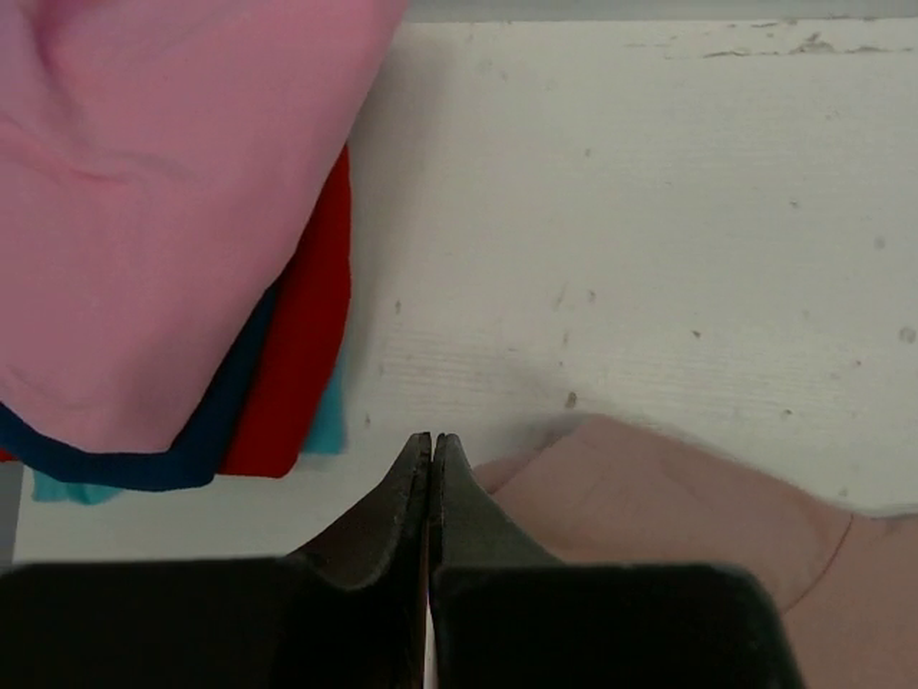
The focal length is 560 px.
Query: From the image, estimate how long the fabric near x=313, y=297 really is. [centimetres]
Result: 14.5
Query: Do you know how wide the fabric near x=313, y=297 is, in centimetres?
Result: 3.4
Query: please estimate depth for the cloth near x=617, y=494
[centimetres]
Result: 27.7
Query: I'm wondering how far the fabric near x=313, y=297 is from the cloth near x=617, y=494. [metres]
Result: 0.176
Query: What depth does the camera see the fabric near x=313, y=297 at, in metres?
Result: 0.261
